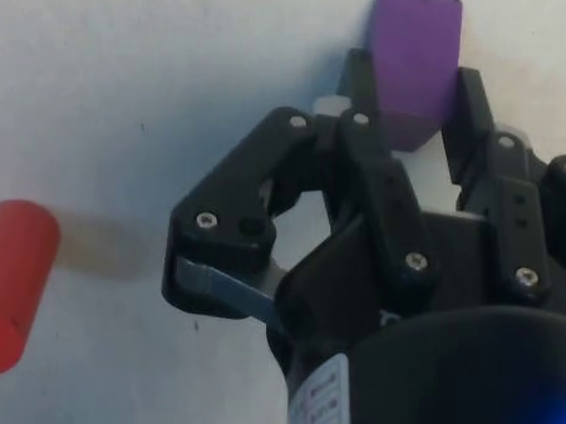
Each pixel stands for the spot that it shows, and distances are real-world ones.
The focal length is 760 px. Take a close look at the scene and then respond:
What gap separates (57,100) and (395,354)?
183mm

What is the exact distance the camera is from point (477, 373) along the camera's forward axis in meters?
0.110

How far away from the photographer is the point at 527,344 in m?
0.114

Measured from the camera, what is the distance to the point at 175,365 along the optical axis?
337mm

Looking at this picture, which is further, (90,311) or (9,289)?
(90,311)

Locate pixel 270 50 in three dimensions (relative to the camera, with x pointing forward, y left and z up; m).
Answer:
(0.255, 0.004, 0.054)

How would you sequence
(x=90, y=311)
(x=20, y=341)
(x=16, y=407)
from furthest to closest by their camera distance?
(x=16, y=407) → (x=90, y=311) → (x=20, y=341)

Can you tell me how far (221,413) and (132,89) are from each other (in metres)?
0.168

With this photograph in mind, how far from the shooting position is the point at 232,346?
13.15 inches

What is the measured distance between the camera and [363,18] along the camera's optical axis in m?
0.250

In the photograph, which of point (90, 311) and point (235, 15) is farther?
point (90, 311)

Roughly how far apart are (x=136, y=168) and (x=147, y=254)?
39mm

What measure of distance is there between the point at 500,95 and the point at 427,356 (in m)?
0.178

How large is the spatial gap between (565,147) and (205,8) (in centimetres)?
14.2

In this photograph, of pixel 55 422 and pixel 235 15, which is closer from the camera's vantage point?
pixel 235 15

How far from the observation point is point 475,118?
21.5 centimetres

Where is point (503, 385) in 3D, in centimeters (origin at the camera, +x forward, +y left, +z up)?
(10.7, -3.1, -2.4)

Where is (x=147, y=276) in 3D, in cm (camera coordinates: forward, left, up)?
(30.8, 5.4, -2.6)

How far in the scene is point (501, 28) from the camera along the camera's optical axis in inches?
10.05

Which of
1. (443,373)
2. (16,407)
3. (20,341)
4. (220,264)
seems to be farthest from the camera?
(16,407)

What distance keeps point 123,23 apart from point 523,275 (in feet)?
0.528

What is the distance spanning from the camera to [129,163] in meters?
0.277

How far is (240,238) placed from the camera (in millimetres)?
154
